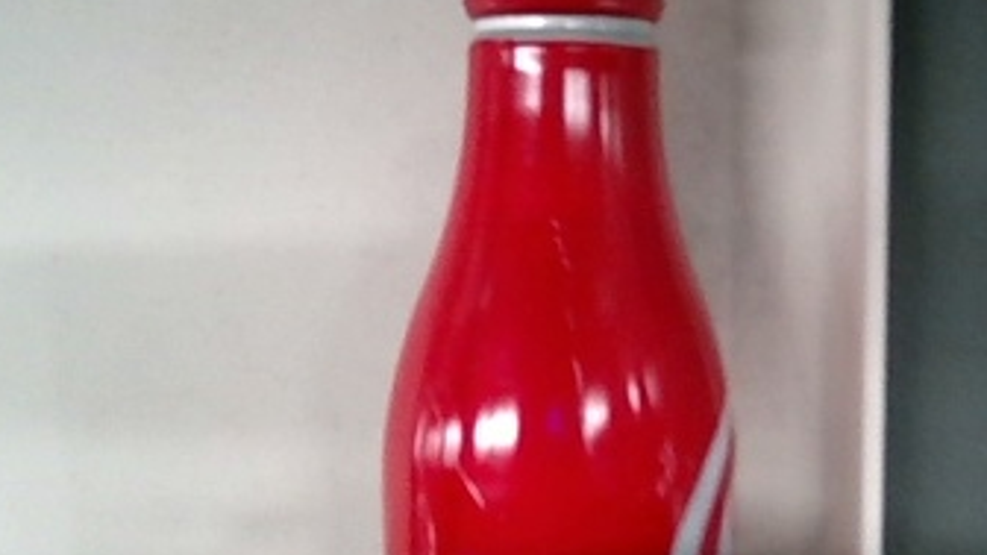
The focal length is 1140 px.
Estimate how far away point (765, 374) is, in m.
0.20
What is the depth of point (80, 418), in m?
0.21
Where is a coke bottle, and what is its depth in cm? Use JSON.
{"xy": [559, 483], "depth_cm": 15.1}
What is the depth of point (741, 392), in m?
0.20
